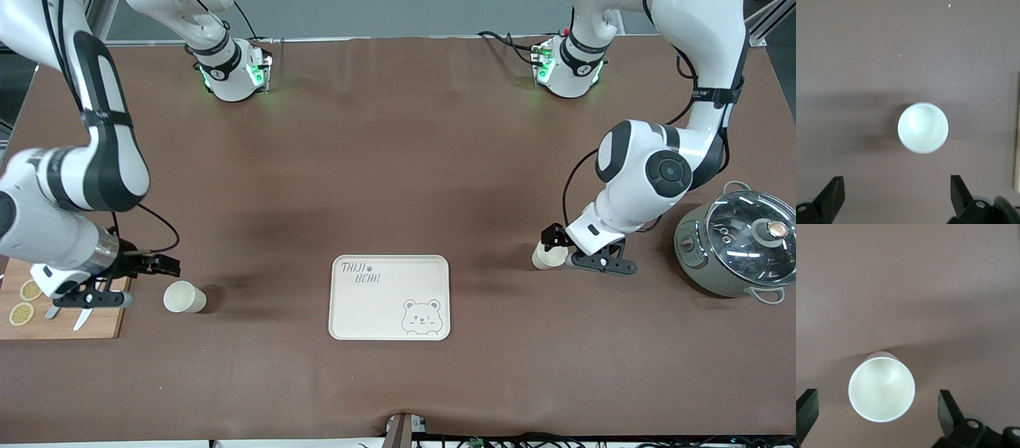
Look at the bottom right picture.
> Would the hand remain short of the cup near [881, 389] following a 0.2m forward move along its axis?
no
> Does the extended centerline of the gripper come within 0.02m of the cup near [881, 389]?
no
